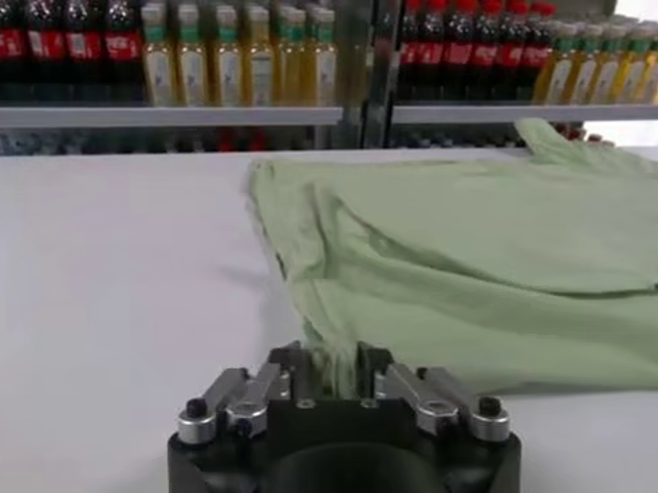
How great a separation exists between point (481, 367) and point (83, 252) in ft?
0.90

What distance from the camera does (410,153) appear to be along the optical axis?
55.4 centimetres

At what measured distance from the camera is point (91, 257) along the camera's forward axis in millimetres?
301

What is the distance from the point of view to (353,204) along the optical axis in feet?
1.26

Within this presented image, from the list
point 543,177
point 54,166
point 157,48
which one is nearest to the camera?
point 54,166

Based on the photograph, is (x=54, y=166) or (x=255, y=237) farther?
(x=54, y=166)

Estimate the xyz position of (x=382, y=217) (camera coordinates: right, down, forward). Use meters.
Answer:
(0.044, -0.024, 0.368)

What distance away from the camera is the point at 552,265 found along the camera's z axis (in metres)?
0.34

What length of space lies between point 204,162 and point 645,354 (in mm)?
407

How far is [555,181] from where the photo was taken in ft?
1.61

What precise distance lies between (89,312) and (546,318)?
28.0 cm

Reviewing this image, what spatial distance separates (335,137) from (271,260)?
2.769 ft

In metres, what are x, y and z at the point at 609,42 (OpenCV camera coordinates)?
(0.705, -0.515, 1.160)

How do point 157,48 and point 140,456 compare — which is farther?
point 157,48

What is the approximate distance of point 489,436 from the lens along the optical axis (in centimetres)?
16.0

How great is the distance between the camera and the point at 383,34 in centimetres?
89.6

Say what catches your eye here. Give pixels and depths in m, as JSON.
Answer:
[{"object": "fabric", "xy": [503, 256], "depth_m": 0.343}]

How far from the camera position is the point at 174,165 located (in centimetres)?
45.7
